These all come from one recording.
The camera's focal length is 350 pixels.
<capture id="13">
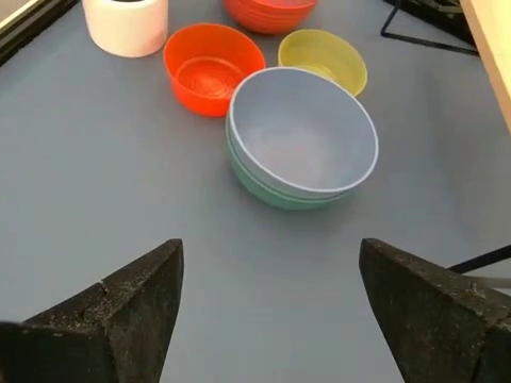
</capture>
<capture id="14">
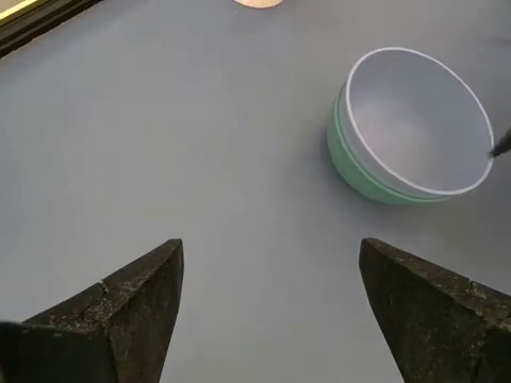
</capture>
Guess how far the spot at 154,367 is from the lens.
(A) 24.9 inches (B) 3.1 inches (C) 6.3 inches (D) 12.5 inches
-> (B) 3.1 inches
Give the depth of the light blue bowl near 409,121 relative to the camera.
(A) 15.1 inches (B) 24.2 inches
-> (A) 15.1 inches
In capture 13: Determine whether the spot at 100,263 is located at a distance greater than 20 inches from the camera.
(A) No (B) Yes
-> (A) No
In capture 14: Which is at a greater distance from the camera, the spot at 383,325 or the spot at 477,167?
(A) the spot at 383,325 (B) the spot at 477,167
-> (B) the spot at 477,167
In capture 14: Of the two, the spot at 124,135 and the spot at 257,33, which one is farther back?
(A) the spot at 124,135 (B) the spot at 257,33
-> (B) the spot at 257,33
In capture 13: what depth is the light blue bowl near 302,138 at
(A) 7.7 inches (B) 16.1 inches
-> (B) 16.1 inches
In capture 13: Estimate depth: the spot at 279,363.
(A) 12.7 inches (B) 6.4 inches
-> (A) 12.7 inches
